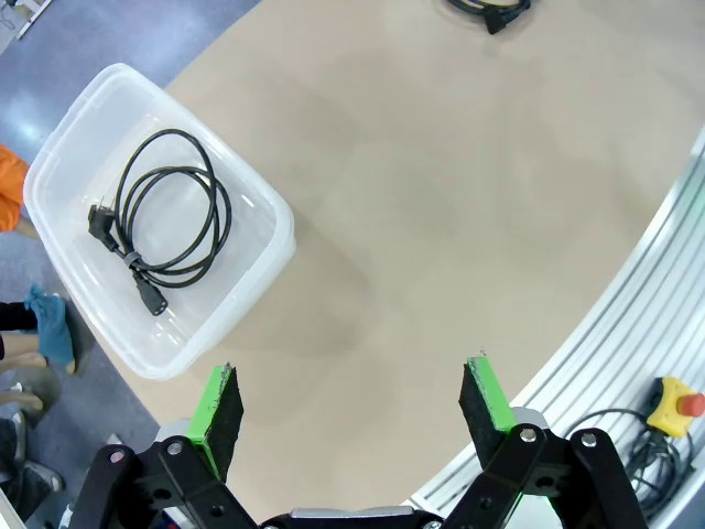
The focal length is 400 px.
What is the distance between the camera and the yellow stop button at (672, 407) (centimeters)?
43.8 centimeters.
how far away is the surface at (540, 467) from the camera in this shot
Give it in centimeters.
8.7 centimeters.
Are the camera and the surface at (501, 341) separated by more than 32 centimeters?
Yep.
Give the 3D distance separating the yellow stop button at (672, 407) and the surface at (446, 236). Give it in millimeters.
455 millimeters.
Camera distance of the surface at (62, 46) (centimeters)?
168.5 centimeters.
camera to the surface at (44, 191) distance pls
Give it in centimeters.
38.7 centimeters.
